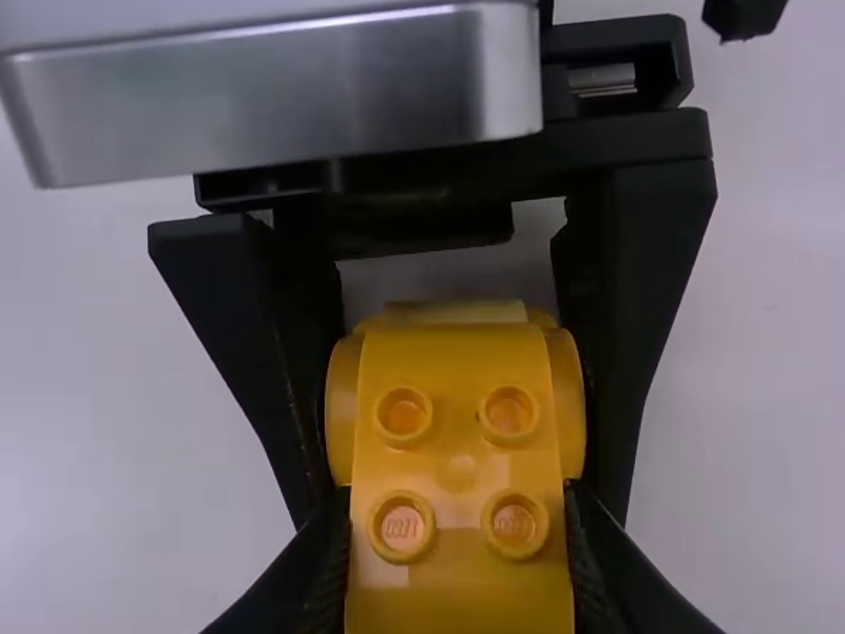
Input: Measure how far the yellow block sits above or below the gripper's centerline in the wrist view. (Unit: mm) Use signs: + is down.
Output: -17
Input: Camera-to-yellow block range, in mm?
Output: 86
